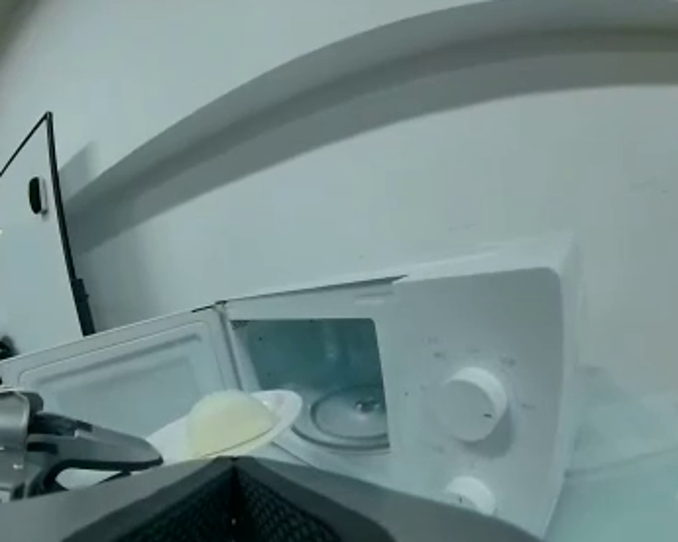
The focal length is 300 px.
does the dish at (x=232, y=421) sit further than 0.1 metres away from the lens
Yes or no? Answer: yes
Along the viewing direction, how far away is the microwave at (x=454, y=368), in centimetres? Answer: roughly 17.6 centimetres
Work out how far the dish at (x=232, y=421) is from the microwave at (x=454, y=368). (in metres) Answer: roughly 0.184 metres
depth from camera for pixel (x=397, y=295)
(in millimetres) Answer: roughly 197 millimetres
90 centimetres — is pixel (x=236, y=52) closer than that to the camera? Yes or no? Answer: yes
